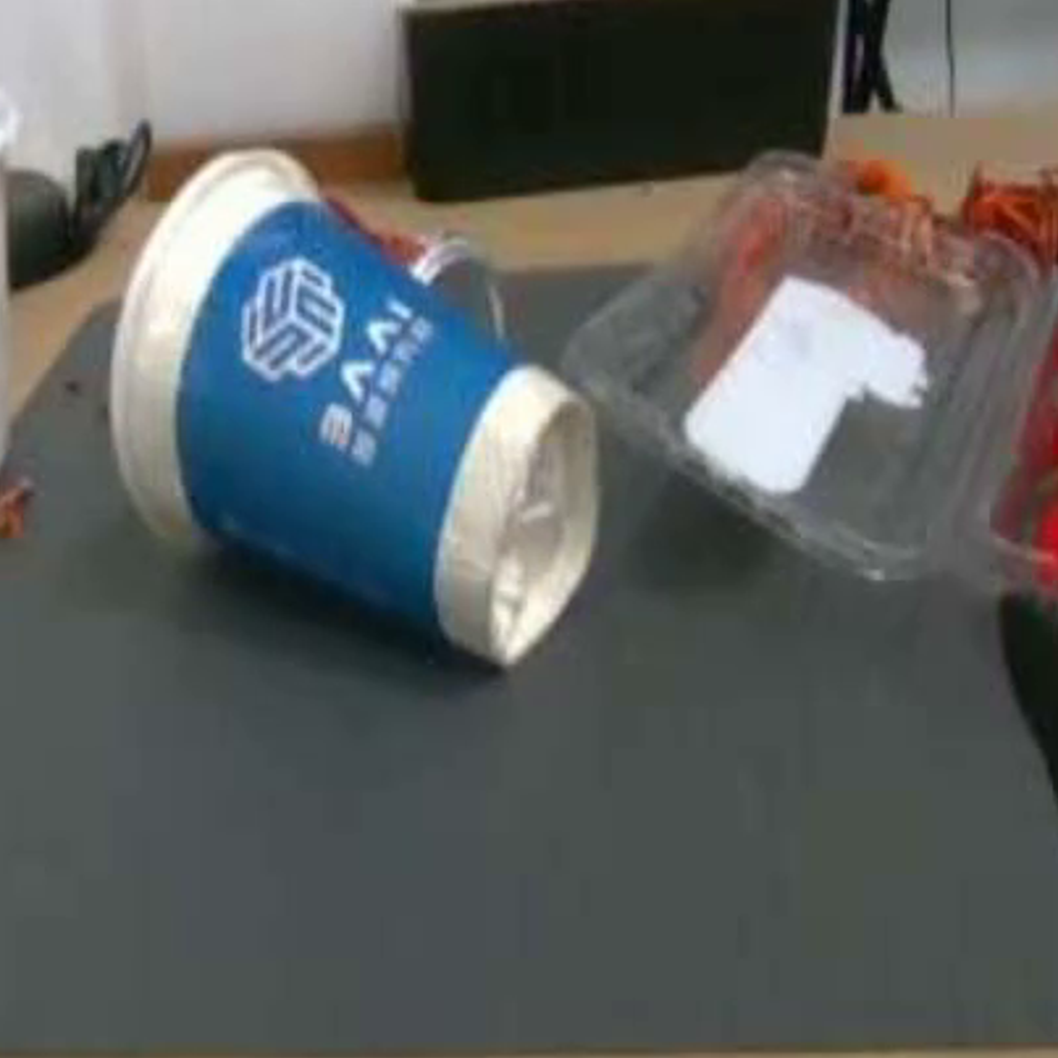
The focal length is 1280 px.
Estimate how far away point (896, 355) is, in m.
0.406
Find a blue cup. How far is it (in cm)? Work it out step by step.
Location: (355, 400)
Opposite edges: (127, 290), (589, 565)
Span in the image = √((589 − 127)² + (565 − 290)²) = 538 px
True span ≈ 13.7 cm
Distance from the camera = focal length × true span ÷ span in the image = 1280 × 13.7 ÷ 538 = 32.6 cm
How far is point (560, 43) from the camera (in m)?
0.669
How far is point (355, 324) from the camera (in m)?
0.326
